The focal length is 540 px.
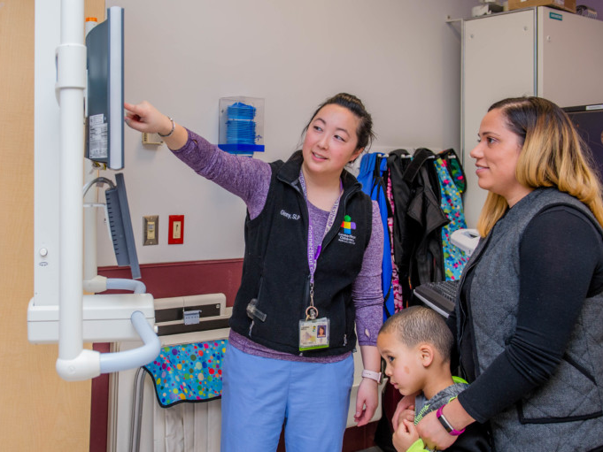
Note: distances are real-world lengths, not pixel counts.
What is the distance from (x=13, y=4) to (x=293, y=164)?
0.88 m

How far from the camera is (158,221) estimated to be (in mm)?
2371

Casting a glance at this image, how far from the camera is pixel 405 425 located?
1321mm

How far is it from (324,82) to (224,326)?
1380mm

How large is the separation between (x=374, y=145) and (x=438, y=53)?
0.78 m

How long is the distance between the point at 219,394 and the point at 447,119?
87.5 inches

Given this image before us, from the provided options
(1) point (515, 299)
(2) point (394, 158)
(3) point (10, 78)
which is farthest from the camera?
(2) point (394, 158)

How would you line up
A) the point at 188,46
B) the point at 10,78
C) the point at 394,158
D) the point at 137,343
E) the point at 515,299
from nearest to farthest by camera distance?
the point at 515,299 → the point at 10,78 → the point at 137,343 → the point at 188,46 → the point at 394,158

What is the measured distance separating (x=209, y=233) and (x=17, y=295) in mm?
1068

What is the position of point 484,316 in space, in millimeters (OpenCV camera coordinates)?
(404, 199, 1190)

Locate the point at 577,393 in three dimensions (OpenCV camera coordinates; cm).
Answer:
(57, 34, 111)

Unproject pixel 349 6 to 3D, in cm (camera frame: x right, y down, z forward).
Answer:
(26, -119, 294)

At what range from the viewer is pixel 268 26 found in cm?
264

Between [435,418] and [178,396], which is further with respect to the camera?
[178,396]

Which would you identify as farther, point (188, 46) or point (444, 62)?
point (444, 62)

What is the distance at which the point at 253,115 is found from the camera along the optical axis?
2.51 meters

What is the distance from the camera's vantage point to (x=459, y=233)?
6.79ft

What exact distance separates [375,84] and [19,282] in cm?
220

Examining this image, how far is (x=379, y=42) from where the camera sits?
3.07 metres

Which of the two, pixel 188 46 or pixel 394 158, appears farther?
pixel 394 158

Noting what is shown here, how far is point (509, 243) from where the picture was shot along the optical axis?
1154mm

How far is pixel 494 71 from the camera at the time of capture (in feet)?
10.2

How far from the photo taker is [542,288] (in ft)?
3.48
